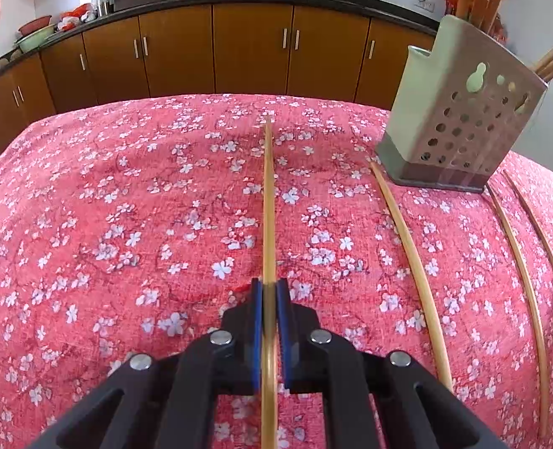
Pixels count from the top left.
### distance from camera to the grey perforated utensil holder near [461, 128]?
6.0 inches

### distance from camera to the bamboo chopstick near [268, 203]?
6.5 inches

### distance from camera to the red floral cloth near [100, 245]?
5.3 inches

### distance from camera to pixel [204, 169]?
7.3 inches

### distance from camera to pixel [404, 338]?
4.6 inches

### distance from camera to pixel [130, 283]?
4.8 inches

